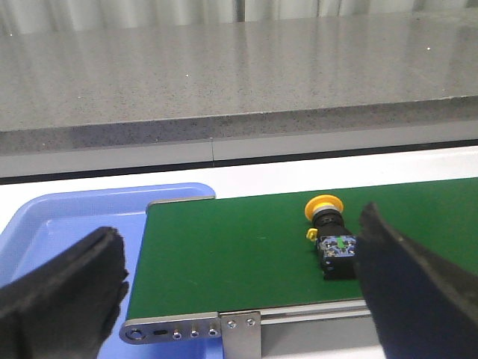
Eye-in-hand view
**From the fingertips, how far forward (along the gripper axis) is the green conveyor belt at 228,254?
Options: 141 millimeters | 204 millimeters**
204 millimeters

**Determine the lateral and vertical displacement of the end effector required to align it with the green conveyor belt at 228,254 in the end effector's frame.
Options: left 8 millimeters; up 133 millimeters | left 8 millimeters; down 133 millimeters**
left 8 millimeters; down 133 millimeters

